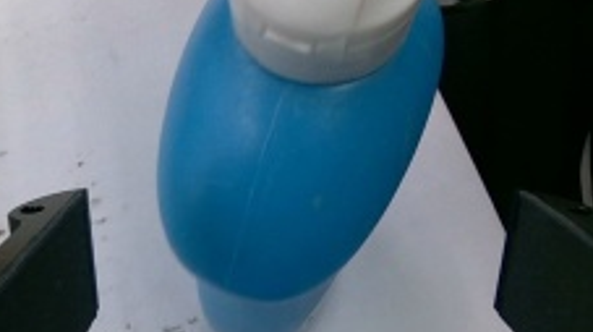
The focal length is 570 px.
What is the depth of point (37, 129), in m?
0.292
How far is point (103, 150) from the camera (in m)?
0.288
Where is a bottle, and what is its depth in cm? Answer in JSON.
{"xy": [304, 87], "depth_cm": 9.7}
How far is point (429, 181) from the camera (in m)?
0.279
